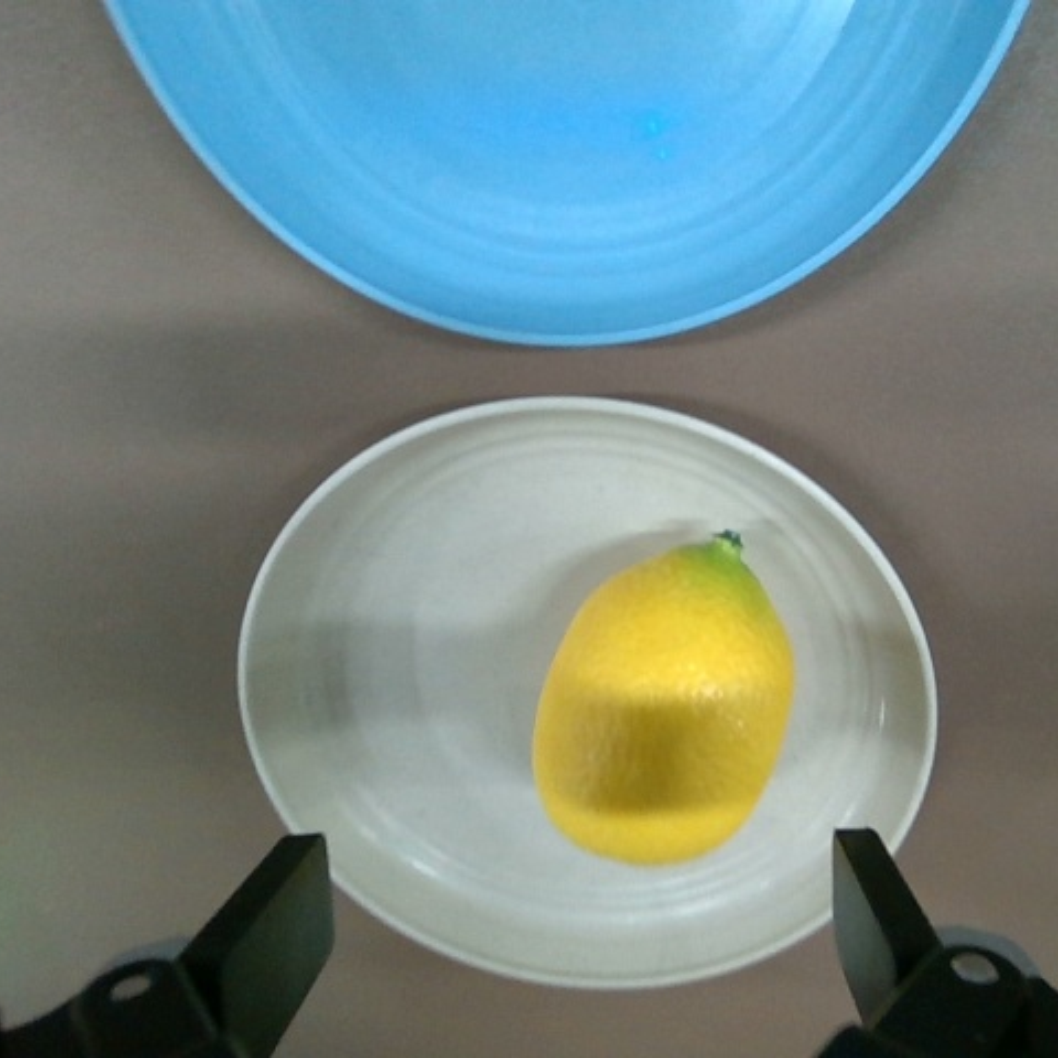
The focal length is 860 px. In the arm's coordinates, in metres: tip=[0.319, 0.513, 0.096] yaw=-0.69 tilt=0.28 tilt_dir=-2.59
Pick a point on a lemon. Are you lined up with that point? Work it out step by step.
Lemon: at (666, 693)
Going straight down, the gripper lands at: (607, 727)
Offset right in the image ≈ 0.014 m
Offset up in the image ≈ 0.009 m
Image right, in the arm's axes = (cos(yaw), sin(yaw)) = (cos(-0.69), sin(-0.69)) = (0.771, -0.637)
Image up, in the arm's axes = (-sin(yaw), cos(yaw)) = (0.637, 0.771)
Move = offset right × image right + offset up × image up = 0.014 × (0.771, -0.637) + 0.009 × (0.637, 0.771) = (0.017, -0.002) m
Goal = tip + move = (0.319, 0.513) + (0.017, -0.002) = (0.336, 0.511) m
Length of the move = √(0.017² + (-0.002)²) = 0.017 m
Lined up (within 0.02 m)? 0.017 < 0.02, so yes
